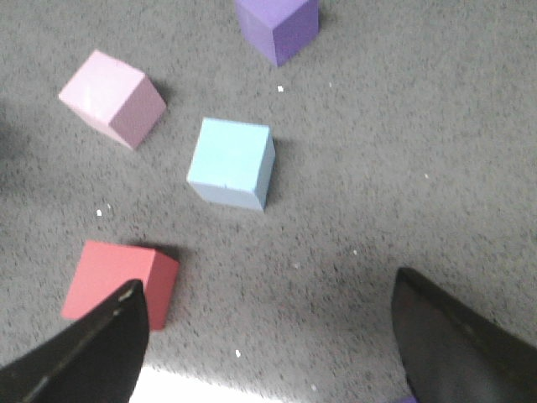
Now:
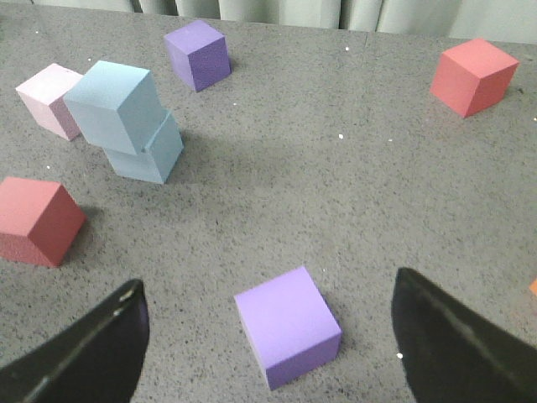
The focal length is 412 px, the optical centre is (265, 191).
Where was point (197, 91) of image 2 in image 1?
[278, 65]
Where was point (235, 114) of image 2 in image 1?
[333, 102]
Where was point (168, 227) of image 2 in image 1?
[277, 275]
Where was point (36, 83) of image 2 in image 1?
[82, 86]
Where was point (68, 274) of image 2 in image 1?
[176, 338]
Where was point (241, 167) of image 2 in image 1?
[353, 186]
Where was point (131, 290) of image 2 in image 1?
on the gripper
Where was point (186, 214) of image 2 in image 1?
[296, 257]
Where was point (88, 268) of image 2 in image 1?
[197, 331]
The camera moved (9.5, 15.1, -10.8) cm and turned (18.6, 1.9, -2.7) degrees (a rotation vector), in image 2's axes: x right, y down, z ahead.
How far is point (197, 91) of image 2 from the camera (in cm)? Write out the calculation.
Same point in image 1: (278, 65)
Lens distortion: small
Without the rotation = (278, 65) rotated by (-18.6, -1.9, 2.7) degrees = (267, 203)
Shift in y = 203 - 91 = 112 px
Pixels from centre = 203 - 191 = 12 px
Depth = (focal length · move down - pixels from centre · move ahead) / shift = (412 · 15.1 - 12 · (-10.8)) / 112 = (6221.2 - (-129.6)) / 112 = 6350.8 / 112 = 56.7 cm
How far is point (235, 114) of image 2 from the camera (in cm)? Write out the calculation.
Same point in image 1: (333, 102)
Lens distortion: small
Without the rotation = (333, 102) rotated by (-18.6, -1.9, 2.7) degrees = (319, 240)
Shift in y = 240 - 114 = 126 px
Pixels from centre = 240 - 191 = 49 px
Depth = (focal length · move down - pixels from centre · move ahead) / shift = (412 · 15.1 - 49 · (-10.8)) / 126 = (6221.2 - (-529.2)) / 126 = 6750.4 / 126 = 53.6 cm
